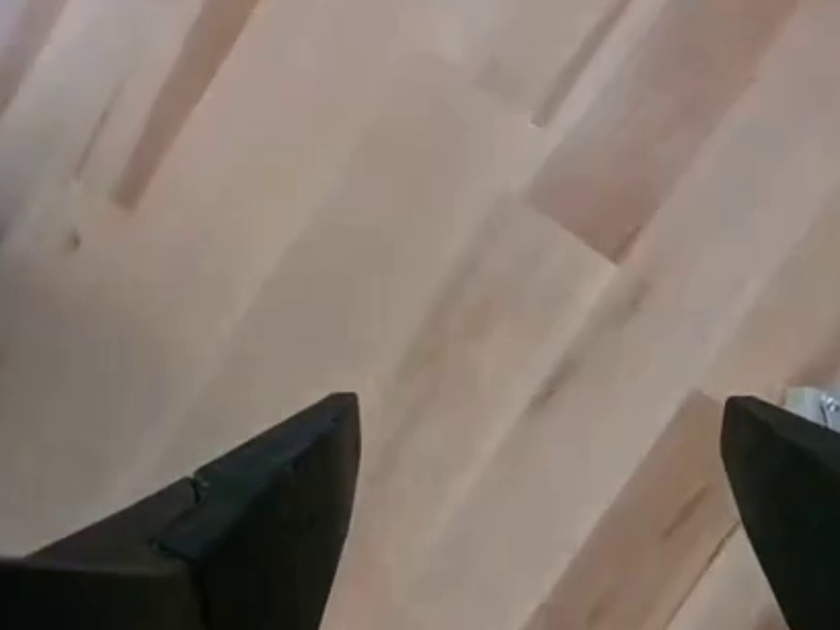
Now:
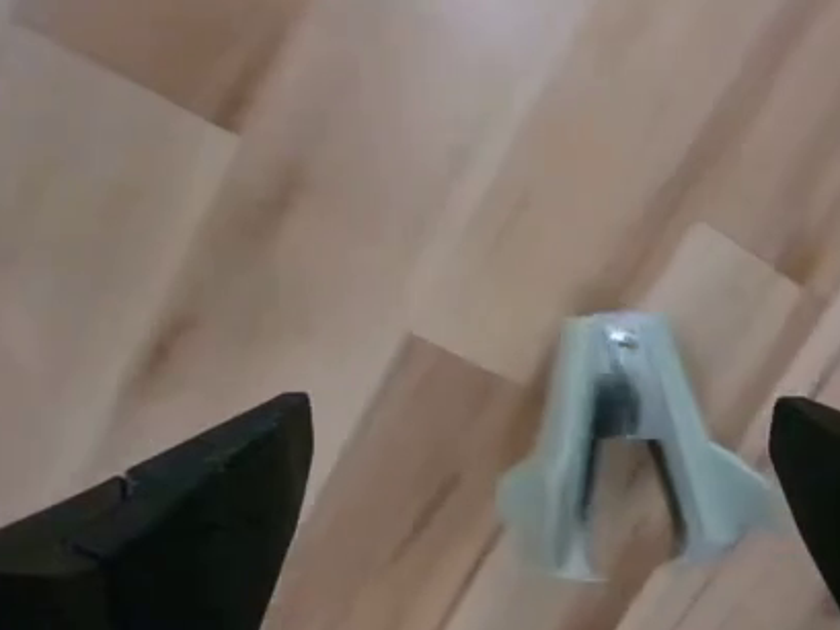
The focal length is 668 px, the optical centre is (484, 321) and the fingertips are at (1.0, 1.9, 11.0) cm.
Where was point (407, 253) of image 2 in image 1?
[699, 339]
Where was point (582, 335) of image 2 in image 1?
[802, 398]
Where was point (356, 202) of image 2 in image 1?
[675, 307]
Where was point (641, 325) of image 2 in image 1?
out of view
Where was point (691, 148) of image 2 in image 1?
out of view
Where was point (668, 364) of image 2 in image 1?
out of view
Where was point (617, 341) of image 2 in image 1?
[827, 404]
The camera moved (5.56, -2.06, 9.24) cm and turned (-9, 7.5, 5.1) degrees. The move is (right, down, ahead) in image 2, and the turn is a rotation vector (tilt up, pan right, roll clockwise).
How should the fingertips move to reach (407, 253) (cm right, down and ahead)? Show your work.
Same point in image 1: (699, 339)
Lens distortion: small
With the camera's turn undone = (699, 339) rotated by (9, -7.5, -5.1) degrees = (604, 220)
Disparity in x = 604 - 407 = 197 px
Pixels from centre = 604 - 484 = 120 px
Depth = (focal length * move right - pixels from centre * move ahead) / disparity = (668 * 5.56 - 120 * 9.24) / 197 = (3714.08 - 1108.8) / 197 = 2605.28 / 197 = 13.2 cm
Right of the camera = (x - centre x) * depth / focal length = (407 - 484) * 13.2 / 668 = -1.5 cm
Down from the camera = (y - centre y) * depth / focal length = (253 - 321) * 13.2 / 668 = -1.3 cm
Offset = (right, down, depth) - fingertips = (-1.5, -1.3, 13.2) - (1.0, 1.9, 11.0) = (-2.5, -3.2, 2.2) cm
Between the fingers? no
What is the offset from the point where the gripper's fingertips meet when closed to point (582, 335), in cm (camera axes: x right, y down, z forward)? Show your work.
Same point in image 1: (802, 398)
Lens distortion: small
With the camera's turn undone = (802, 398) rotated by (9, -7.5, -5.1) degrees = (700, 268)
Disparity in x = 700 - 582 = 118 px
Pixels from centre = 700 - 484 = 216 px
Depth = (focal length * move right - pixels from centre * move ahead) / disparity = (668 * 5.56 - 216 * 9.24) / 118 = (3714.08 - 1995.84) / 118 = 1718.24 / 118 = 14.6 cm
Right of the camera = (x - centre x) * depth / focal length = (582 - 484) * 14.6 / 668 = 2.1 cm
Down from the camera = (y - centre y) * depth / focal length = (335 - 321) * 14.6 / 668 = 0.3 cm
Offset = (right, down, depth) - fingertips = (2.1, 0.3, 14.6) - (1.0, 1.9, 11.0) = (1.1, -1.6, 3.6) cm
Between the fingers? no
